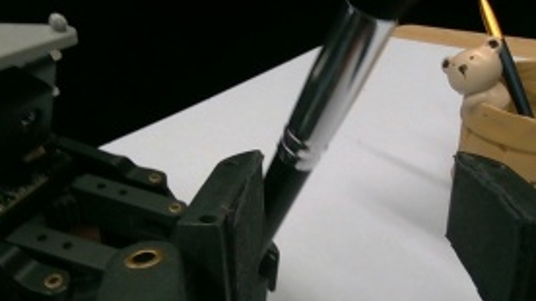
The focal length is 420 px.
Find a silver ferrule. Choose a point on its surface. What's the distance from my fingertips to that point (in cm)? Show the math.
Where the fingertips would meet: pixel (355, 193), depth ≈ 11.2 cm
Silver ferrule: pixel (360, 33), depth ≈ 8.2 cm
Ahead = object depth − fingertip depth = 8.2 − 11.2 = -3.0 cm
Right of the fingertips ≈ -0.1 cm
Down from the fingertips ≈ -3.3 cm
Total distance = √(ahead² + right² + down²) = √((-3.0)² + (-0.1)² + (-3.3)²) = 4.5 cm
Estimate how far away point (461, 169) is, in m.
0.094
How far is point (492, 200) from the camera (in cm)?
8.1
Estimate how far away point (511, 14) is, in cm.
136.5
